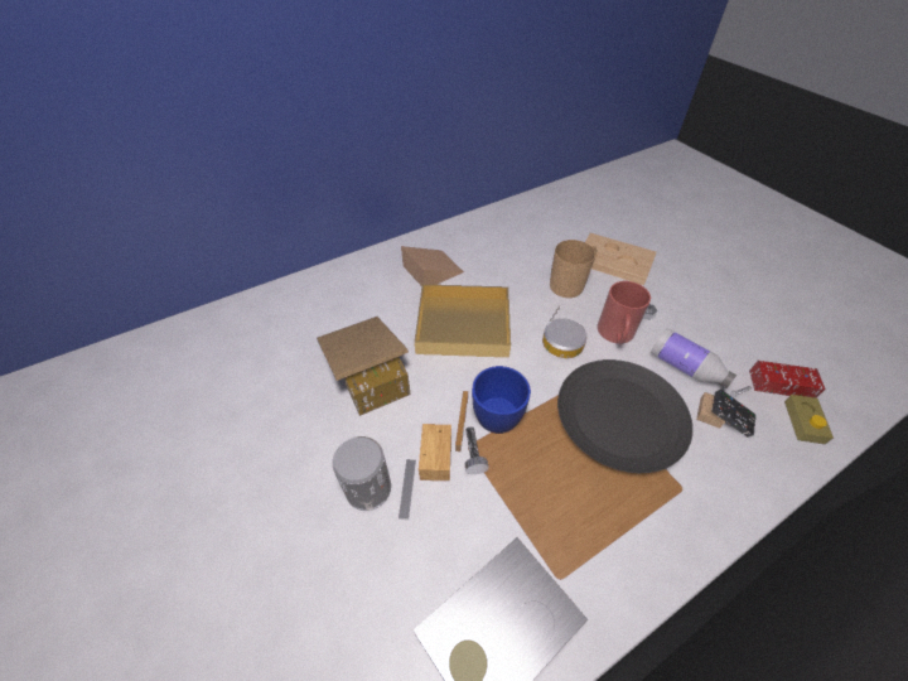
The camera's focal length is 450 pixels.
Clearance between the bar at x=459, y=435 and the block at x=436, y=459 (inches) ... 0.3 in
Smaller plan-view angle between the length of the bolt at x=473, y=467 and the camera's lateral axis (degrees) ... 82 deg
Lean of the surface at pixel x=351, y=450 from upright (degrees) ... 90 deg
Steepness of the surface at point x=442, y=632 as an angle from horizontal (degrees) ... 0 deg
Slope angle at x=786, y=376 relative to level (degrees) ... 1 deg
